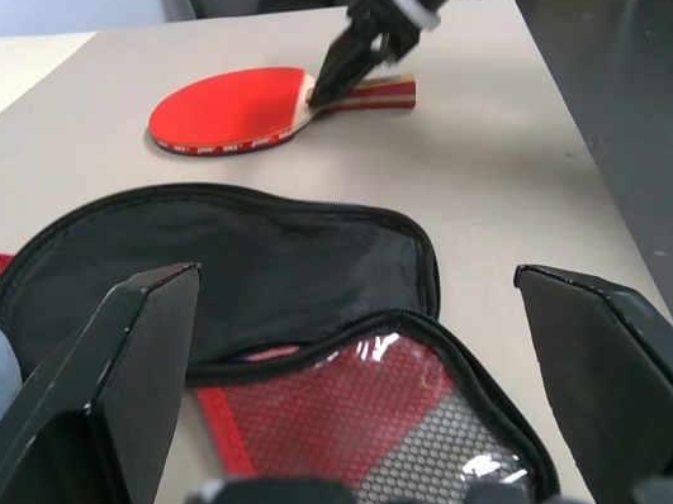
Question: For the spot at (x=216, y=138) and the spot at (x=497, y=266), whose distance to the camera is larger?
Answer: The spot at (x=216, y=138)

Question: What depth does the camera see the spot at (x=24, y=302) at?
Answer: ~30.3 cm

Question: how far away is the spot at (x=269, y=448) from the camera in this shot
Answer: ~22.6 cm

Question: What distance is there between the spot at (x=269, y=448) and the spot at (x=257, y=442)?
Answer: ~0.6 cm

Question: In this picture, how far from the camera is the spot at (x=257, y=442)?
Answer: ~22.9 cm

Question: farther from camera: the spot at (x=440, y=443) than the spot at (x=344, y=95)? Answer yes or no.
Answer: No

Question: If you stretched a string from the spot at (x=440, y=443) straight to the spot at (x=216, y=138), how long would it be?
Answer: ~31.9 cm

